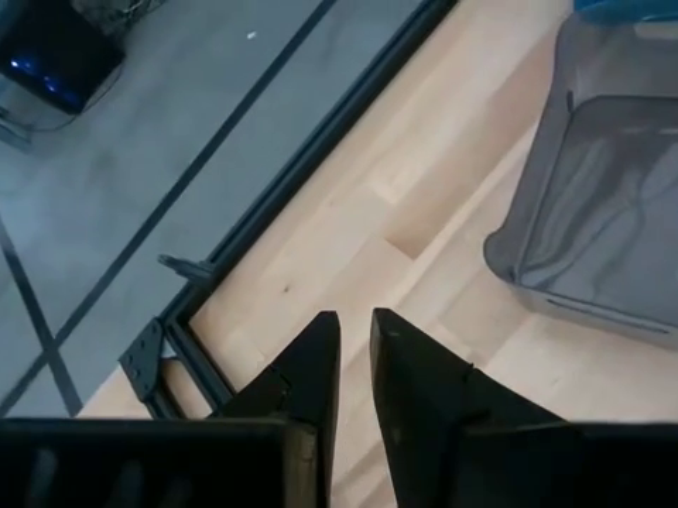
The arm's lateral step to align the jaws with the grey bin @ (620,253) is 20.3 centimetres to the right.
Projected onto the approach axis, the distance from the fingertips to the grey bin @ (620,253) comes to 19.5 centimetres.
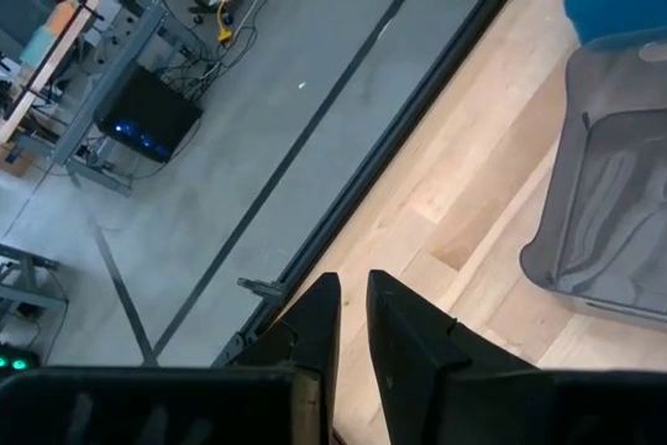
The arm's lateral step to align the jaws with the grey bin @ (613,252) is 22.2 centimetres to the right.
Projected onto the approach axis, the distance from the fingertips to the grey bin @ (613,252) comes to 18.4 centimetres.
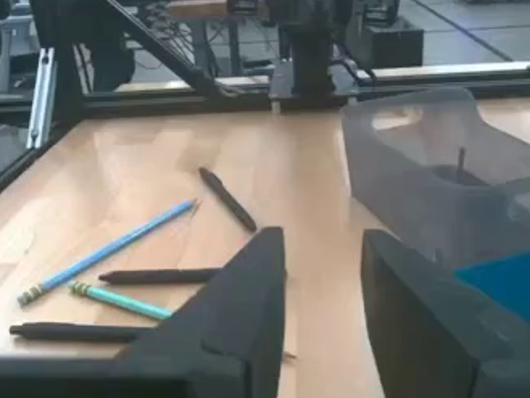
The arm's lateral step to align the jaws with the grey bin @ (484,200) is 12.6 centimetres to the right.
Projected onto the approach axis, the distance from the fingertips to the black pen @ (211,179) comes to 40.9 centimetres.
